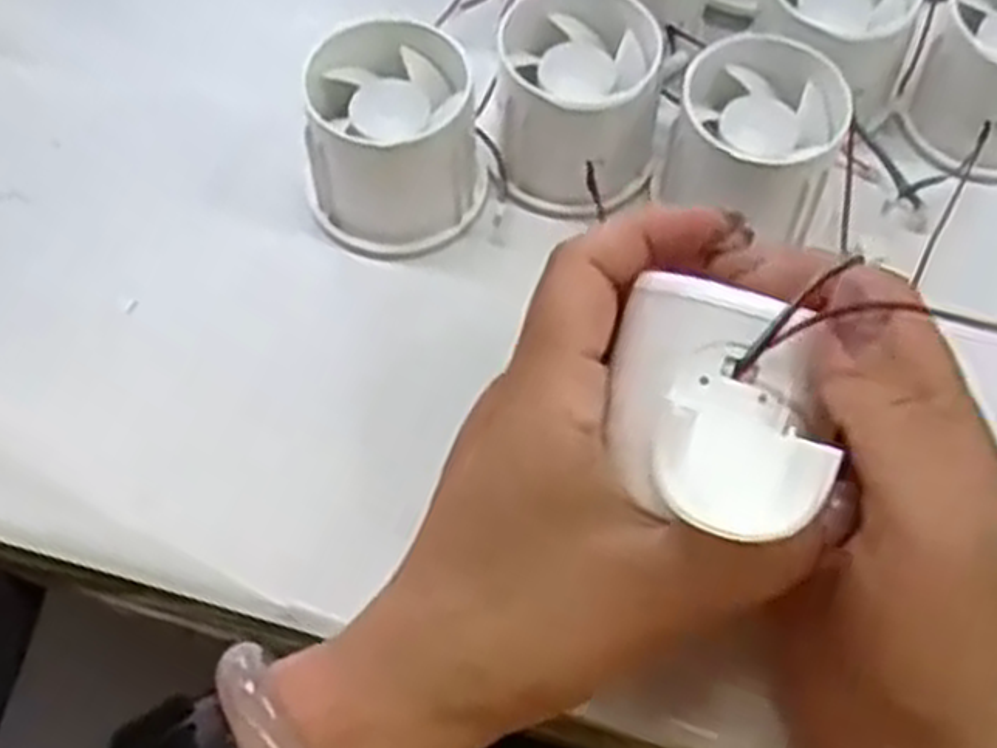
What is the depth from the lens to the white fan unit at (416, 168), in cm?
37.9
